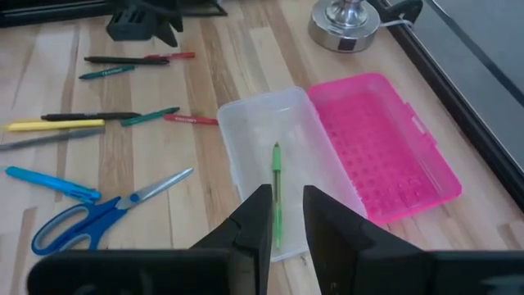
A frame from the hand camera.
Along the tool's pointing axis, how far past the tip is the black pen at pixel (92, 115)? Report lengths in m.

Approx. 0.291 metres

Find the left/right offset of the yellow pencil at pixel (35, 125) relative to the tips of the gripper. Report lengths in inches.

Left: 13.4 inches

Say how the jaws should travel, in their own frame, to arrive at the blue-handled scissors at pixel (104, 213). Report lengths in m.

Left: 0.206 metres / down: 0.131 metres / forward: 0.180 metres

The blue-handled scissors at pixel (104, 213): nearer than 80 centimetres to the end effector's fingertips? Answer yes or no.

Yes

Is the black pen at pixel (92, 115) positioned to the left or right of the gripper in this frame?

Left

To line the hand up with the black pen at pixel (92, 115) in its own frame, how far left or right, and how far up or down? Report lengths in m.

Left: 0.267 metres / down: 0.035 metres

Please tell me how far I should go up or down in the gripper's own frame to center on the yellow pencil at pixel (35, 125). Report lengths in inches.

Down: 1.8 inches

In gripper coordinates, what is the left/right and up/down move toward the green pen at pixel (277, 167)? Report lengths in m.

Right: 0.008 metres / down: 0.092 metres

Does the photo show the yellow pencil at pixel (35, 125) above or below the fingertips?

Above

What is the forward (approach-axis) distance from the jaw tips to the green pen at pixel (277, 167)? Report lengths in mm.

Approx. 231 millimetres

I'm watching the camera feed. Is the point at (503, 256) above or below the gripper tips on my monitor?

Below

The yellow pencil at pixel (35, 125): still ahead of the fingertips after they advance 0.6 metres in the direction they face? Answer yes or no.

No

